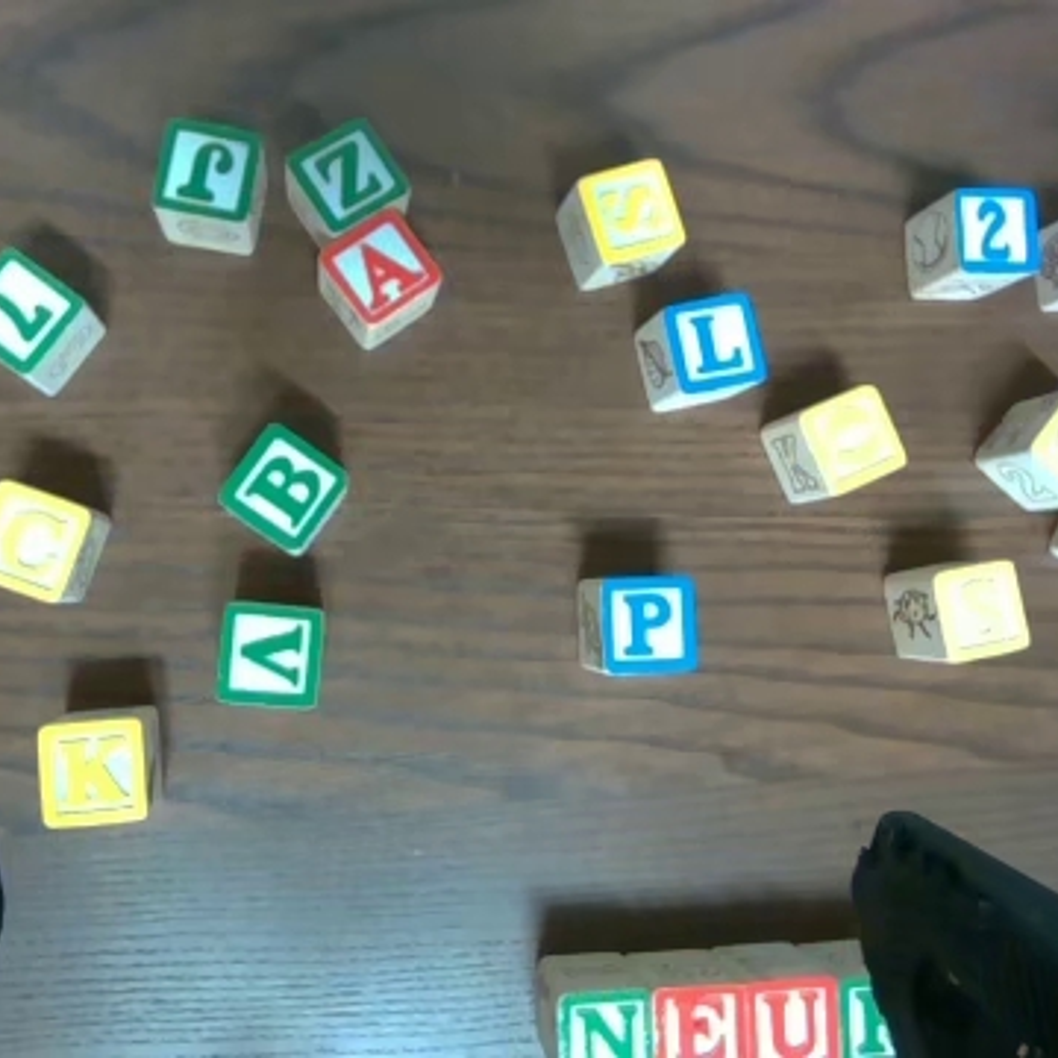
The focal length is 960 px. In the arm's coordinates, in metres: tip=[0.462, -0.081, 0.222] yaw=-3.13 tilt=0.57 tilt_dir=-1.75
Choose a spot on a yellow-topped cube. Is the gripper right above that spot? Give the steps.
Yellow-topped cube: pixel (98, 750)
Where the gripper would land: (333, 697)
Gap right in the image ≈ -0.070 m
Gap up in the image ≈ -0.014 m
Image right, in the arm's axes = (cos(yaw), sin(yaw)) = (cos(-3.13), sin(-3.13)) = (-1.000, -0.012)
Image up, in the arm's axes = (-sin(yaw), cos(yaw)) = (0.012, -1.000)
Move = gap right * image right + gap up * image up = -0.070 * (-1.000, -0.012) + (-0.014) * (0.012, -1.000) = (0.070, 0.015) m
Target = tip + move = (0.462, -0.081) + (0.070, 0.015) = (0.532, -0.066) m
Length of the move = sqrt(0.070^2 + 0.015^2) = 0.072 m
Lined up (within 0.02 m)? 0.072 >= 0.02, so no
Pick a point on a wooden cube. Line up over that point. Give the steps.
Wooden cube: pixel (621, 221)
Where the gripper would land: (333, 697)
Gap right in the image ≈ 0.088 m
Gap up in the image ≈ 0.155 m
Image right, in the arm's axes = (cos(yaw), sin(yaw)) = (cos(-3.13), sin(-3.13)) = (-1.000, -0.012)
Image up, in the arm's axes = (-sin(yaw), cos(yaw)) = (0.012, -1.000)
Move = gap right * image right + gap up * image up = 0.088 * (-1.000, -0.012) + 0.155 * (0.012, -1.000) = (-0.086, -0.156) m
Target = tip + move = (0.462, -0.081) + (-0.086, -0.156) = (0.376, -0.237) m
Length of the move = sqrt((-0.086)^2 + (-0.156)^2) = 0.178 m
Lined up already (within 0.02 m)? 0.178 >= 0.02, so no
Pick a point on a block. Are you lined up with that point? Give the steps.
Block: pixel (24, 318)
Where the gripper would land: (333, 697)
Gap right in the image ≈ -0.097 m
Gap up in the image ≈ 0.114 m
Image right, in the arm's axes = (cos(yaw), sin(yaw)) = (cos(-3.13), sin(-3.13)) = (-1.000, -0.012)
Image up, in the arm's axes = (-sin(yaw), cos(yaw)) = (0.012, -1.000)
Move = gap right * image right + gap up * image up = -0.097 * (-1.000, -0.012) + 0.114 * (0.012, -1.000) = (0.098, -0.113) m
Target = tip + move = (0.462, -0.081) + (0.098, -0.113) = (0.560, -0.194) m
Length of the move = sqrt(0.098^2 + (-0.113)^2) = 0.150 m
Lined up (within 0.02 m)? 0.150 >= 0.02, so no
